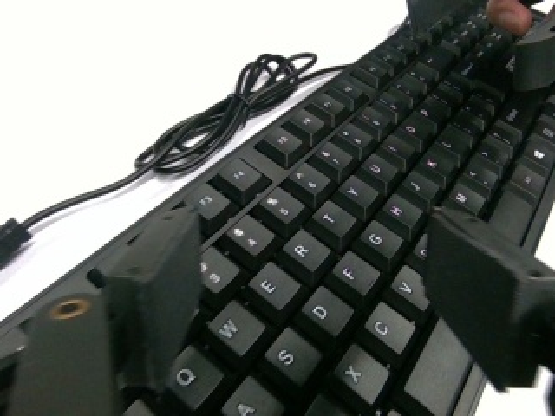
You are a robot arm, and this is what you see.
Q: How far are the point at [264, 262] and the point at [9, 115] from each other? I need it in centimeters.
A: 15.6cm
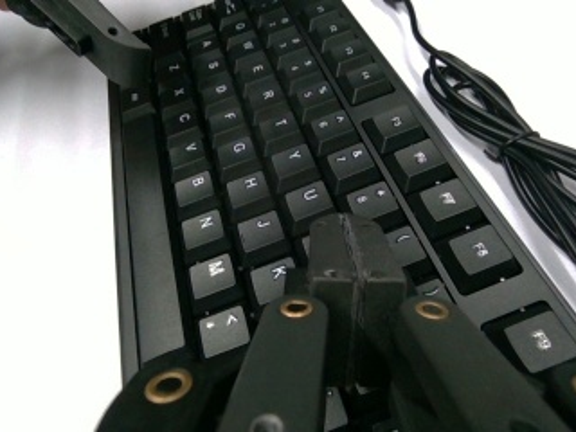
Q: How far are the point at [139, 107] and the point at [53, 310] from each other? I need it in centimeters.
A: 9.5cm
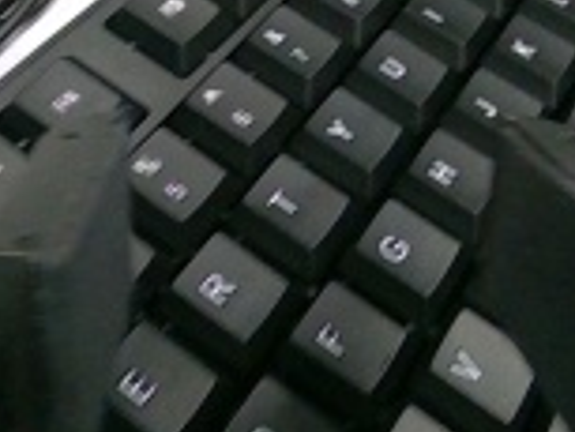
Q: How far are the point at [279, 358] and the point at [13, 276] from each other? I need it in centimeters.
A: 6.5cm
